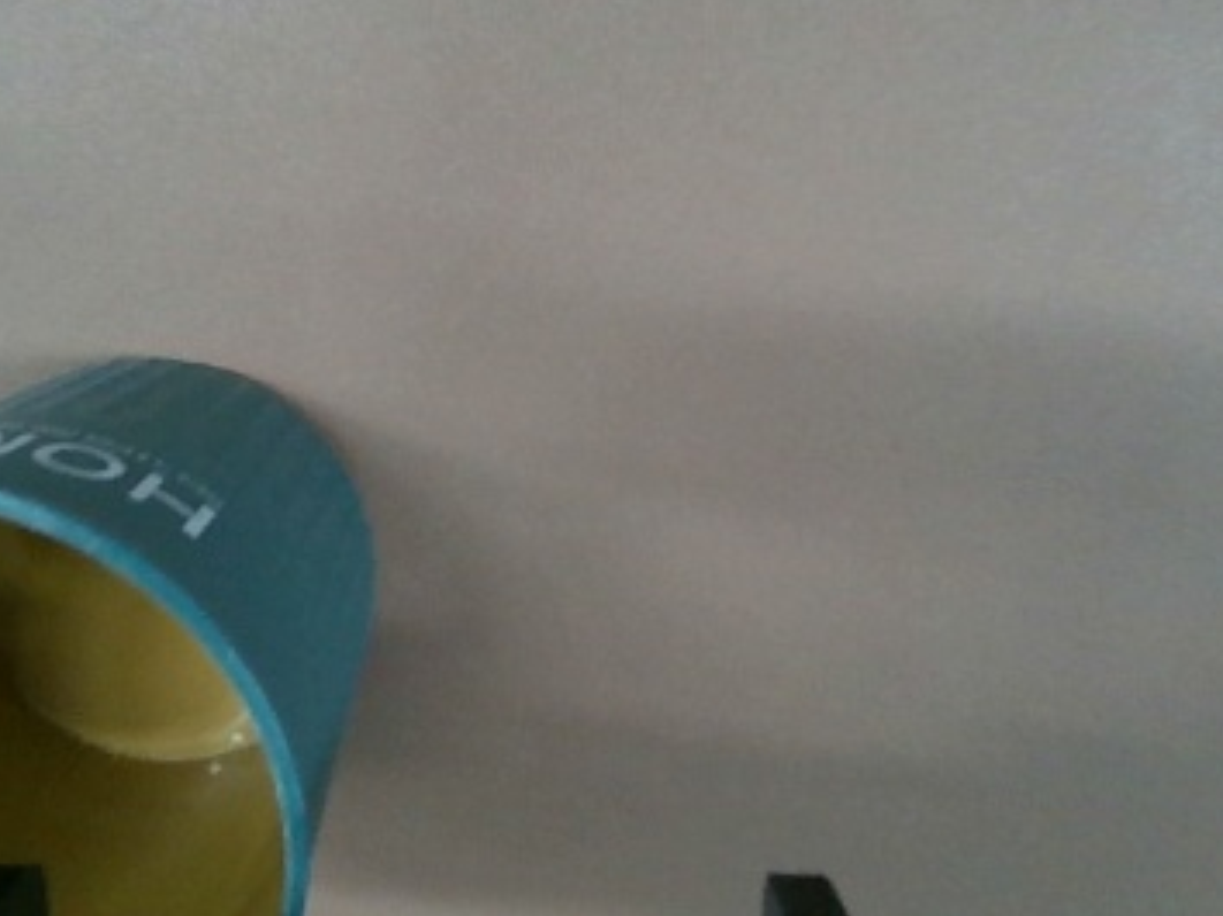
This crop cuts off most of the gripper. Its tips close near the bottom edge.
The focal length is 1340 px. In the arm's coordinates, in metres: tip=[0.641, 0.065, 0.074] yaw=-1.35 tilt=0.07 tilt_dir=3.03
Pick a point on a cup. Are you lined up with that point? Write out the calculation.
Cup: pixel (57, 637)
Going straight down, the gripper lands at: (450, 686)
Error right in the image ≈ -0.069 m
Error up in the image ≈ 0.009 m
Image right, in the arm's axes = (cos(yaw), sin(yaw)) = (cos(-1.35), sin(-1.35)) = (0.219, -0.976)
Image up, in the arm's axes = (-sin(yaw), cos(yaw)) = (0.976, 0.219)
Move = error right × image right + error up × image up = -0.069 × (0.219, -0.976) + 0.009 × (0.976, 0.219) = (-0.006, 0.069) m
Target = tip + move = (0.641, 0.065) + (-0.006, 0.069) = (0.635, 0.134) m
Length of the move = √((-0.006)² + 0.069²) = 0.069 m
Lined up (within 0.02 m)? 0.069 ≥ 0.02, so no
